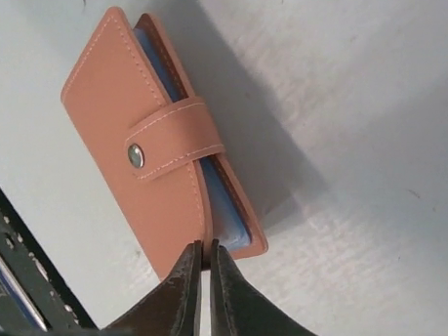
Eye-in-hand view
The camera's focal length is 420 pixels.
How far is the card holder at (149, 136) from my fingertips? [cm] 4.8 cm
